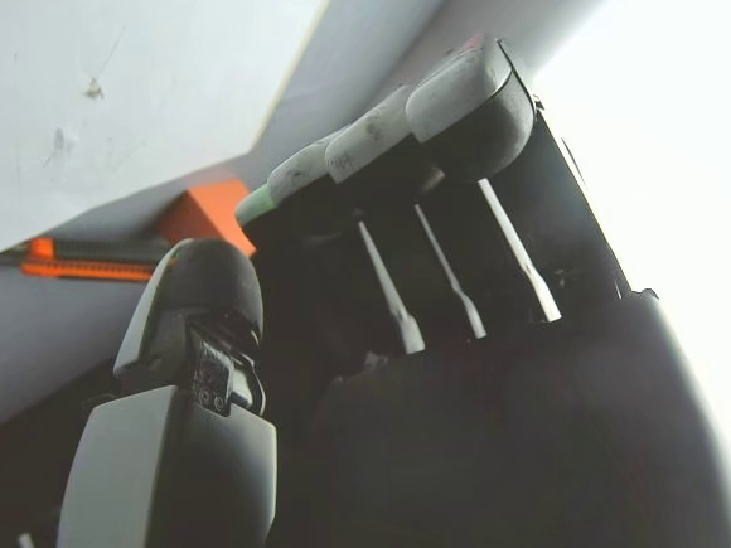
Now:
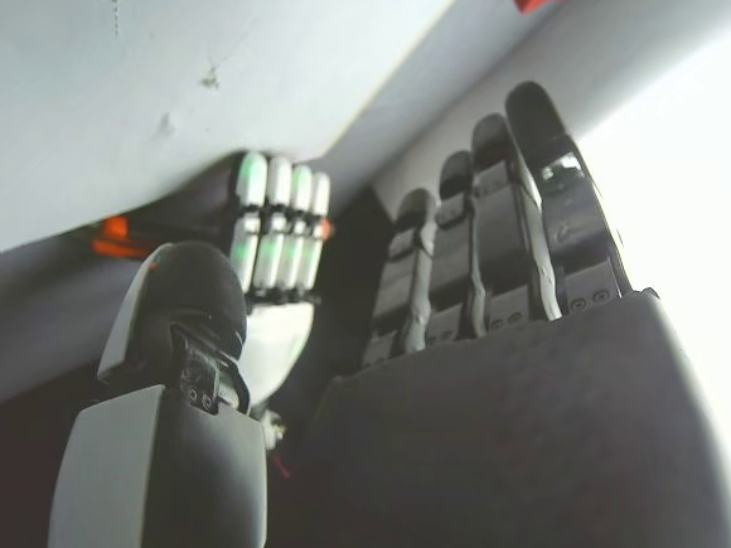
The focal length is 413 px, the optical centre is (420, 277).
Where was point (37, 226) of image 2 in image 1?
out of view
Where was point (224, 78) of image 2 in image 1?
[107, 87]
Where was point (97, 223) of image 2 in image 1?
[20, 246]
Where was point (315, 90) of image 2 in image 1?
[216, 86]
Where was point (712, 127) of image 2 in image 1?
[627, 79]
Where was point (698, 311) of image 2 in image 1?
[640, 260]
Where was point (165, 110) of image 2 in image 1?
[55, 126]
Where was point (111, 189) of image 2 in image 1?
[23, 210]
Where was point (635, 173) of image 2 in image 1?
[562, 133]
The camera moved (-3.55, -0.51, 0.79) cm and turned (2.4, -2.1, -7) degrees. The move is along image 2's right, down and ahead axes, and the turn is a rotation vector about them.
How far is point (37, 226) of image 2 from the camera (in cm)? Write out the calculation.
Match in image 1: out of view, so can't triangulate
Depth by eye ~ 21.2 cm
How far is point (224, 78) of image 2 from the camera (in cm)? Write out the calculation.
Match in image 1: (107, 87)
Lens distortion: small
Without the rotation = (107, 87) rotated by (-2.4, 2.1, 7) degrees = (159, 78)
Disparity in x = 159 - 224 = -65 px
Pixels from centre = 159 - 420 = -261 px
Depth = (focal length * move right - pixels from centre * move ahead) / disparity = (413 * (-3.55) - (-261) * 0.79) / (-65) = (-1466.15 - (-206.19)) / (-65) = -1259.96 / (-65) = 19.4 cm
